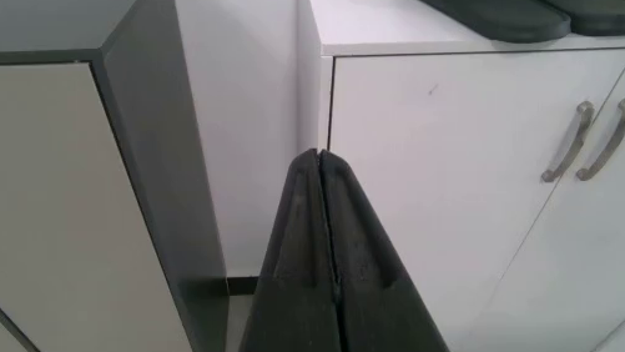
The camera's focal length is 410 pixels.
How far into the scene is pixel column 535, row 50, counting from the camera? Give it in cm.
Answer:
38.0 cm.
What's the camera depth reading for pixel column 144, row 234? Give it in cm.
Answer:
49.2 cm.
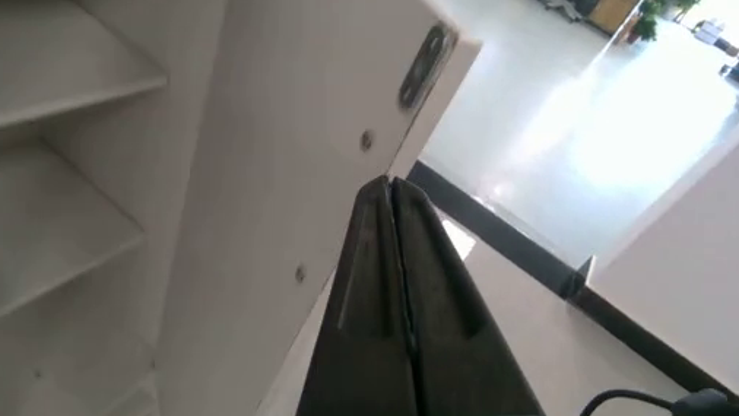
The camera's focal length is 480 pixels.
How far into the scene is pixel column 729, row 152, counting from the camera? Give it in cm.
Answer:
111.4 cm.
What's the camera depth reading for pixel column 726, row 212? Give it in cm.
Answer:
116.1 cm.
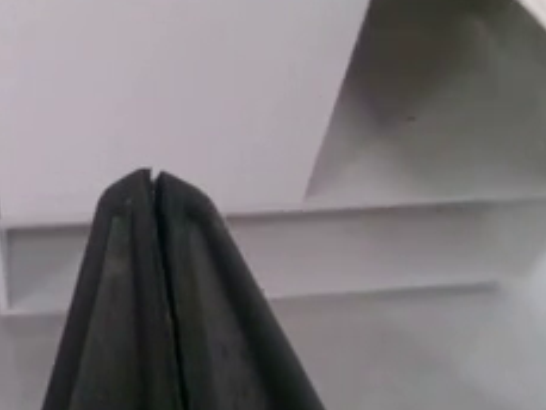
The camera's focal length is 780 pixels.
How far into the scene is pixel column 365, row 327, counting from the camera? Give it in cm.
Answer:
89.3 cm.
What's the camera depth reading for pixel column 447, row 201? Give it in cm.
Answer:
79.0 cm.
